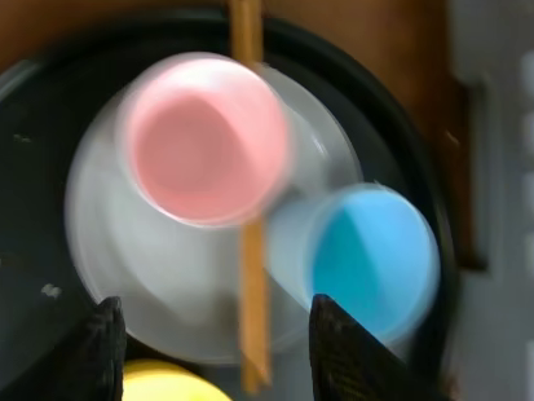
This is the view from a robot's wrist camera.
Could you tell me the width of the pink cup? A rough figure will do. Answer in a sentence.
The pink cup is roughly 8 centimetres across.
